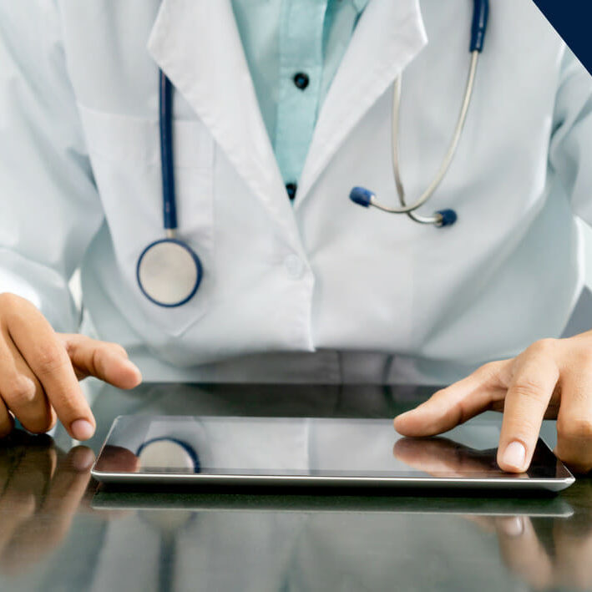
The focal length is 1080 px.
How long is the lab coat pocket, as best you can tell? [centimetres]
15.3 cm.
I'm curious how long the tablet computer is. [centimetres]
23.8 cm.
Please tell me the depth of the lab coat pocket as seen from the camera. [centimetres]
75.6 cm.
